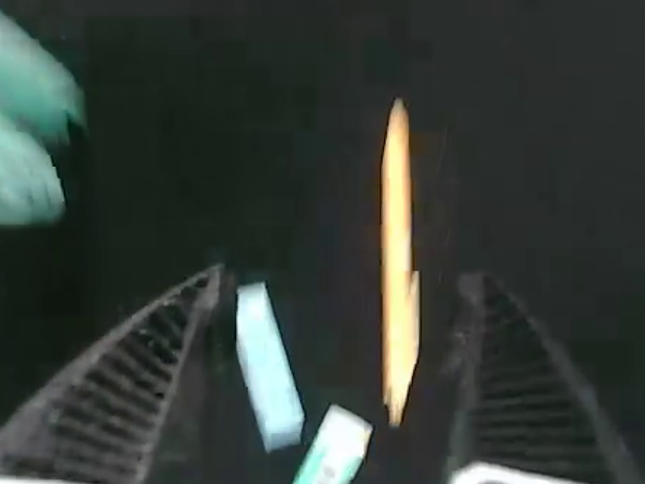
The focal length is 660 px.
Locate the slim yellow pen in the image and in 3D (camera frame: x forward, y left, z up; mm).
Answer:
(397, 247), at (320, -36, -2)

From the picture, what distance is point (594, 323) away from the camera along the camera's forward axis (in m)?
0.335

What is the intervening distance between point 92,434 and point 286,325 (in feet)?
0.691

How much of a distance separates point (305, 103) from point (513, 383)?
24.3cm

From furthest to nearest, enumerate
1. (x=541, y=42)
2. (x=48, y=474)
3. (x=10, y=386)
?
(x=541, y=42) > (x=10, y=386) > (x=48, y=474)

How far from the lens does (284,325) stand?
0.983 feet

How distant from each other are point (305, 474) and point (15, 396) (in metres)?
0.125

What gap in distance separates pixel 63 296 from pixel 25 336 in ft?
0.071

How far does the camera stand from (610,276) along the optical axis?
34.3 cm

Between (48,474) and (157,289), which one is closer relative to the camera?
(48,474)

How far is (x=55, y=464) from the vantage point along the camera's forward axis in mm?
84

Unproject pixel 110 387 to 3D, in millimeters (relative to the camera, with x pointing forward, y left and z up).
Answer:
(98, 31, -22)

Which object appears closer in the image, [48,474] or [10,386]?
[48,474]

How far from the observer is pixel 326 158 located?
32.0cm

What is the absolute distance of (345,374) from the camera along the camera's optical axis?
30.1cm

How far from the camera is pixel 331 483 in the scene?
0.959 feet

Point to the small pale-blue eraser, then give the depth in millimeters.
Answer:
[267, 365], 295 millimeters

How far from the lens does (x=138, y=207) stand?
0.295 metres

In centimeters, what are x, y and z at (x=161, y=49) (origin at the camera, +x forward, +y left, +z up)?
(31.3, 7.9, 9.4)
